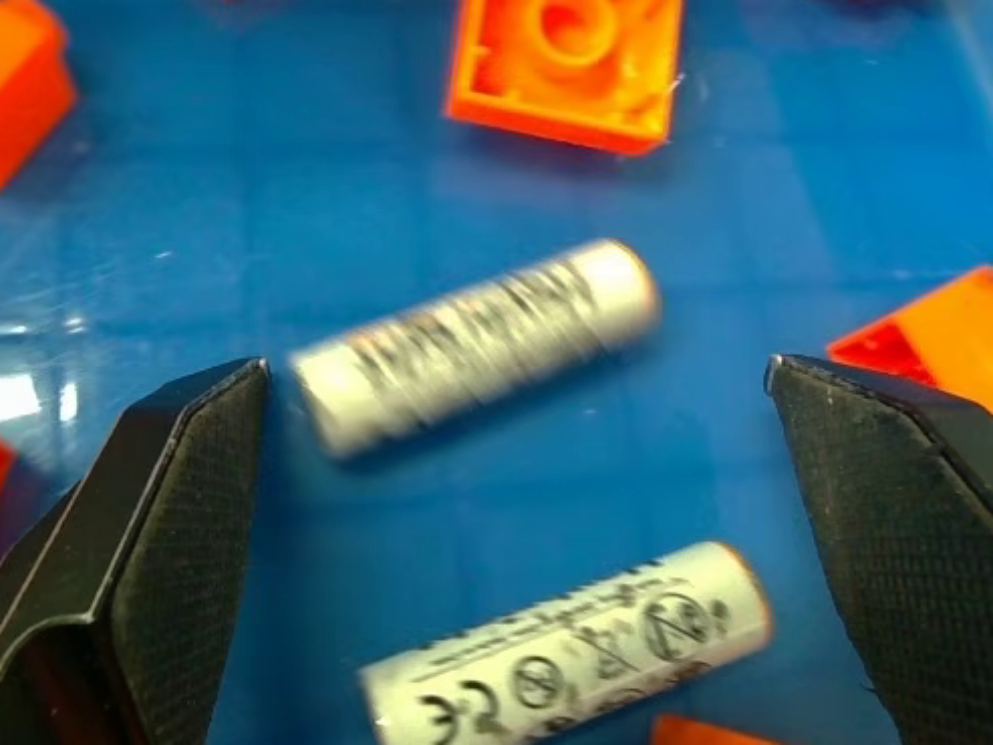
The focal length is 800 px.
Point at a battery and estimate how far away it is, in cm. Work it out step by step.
Location: (470, 697)
Edge pixels: (545, 602), (588, 717)
Apparent size = sqrt((588 - 545)^2 + (717 - 602)^2) = 123 px
Real size: about 1.4 cm
Depth = focal length * real size / apparent size = 800 * 1.4 / 123 = 9.1 cm
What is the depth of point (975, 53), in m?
0.147
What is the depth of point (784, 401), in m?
0.095
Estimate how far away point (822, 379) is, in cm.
9.0
